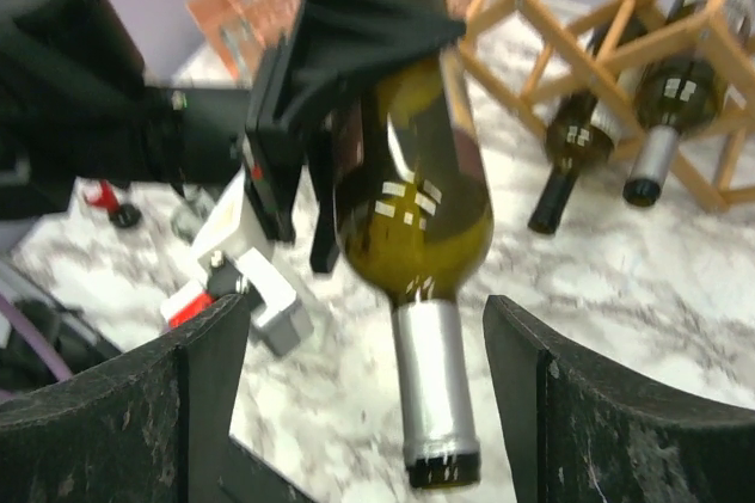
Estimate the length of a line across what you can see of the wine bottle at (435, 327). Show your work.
Actual span ≈ 17.6 cm
Edge pixels: (386, 79), (467, 484)
Span in the image = sqrt((467 - 386)^2 + (484 - 79)^2) = 413 px
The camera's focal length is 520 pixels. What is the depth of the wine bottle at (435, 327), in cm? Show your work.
Depth = focal length * actual span / span in the image = 520 * 17.6 / 413 = 22.2 cm
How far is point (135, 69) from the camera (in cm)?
23.6
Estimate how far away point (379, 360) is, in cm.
56.7
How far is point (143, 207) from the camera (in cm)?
74.2
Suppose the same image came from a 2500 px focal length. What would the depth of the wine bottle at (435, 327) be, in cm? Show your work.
Depth = focal length * actual span / span in the image = 2500 * 17.6 / 413 = 106.5 cm
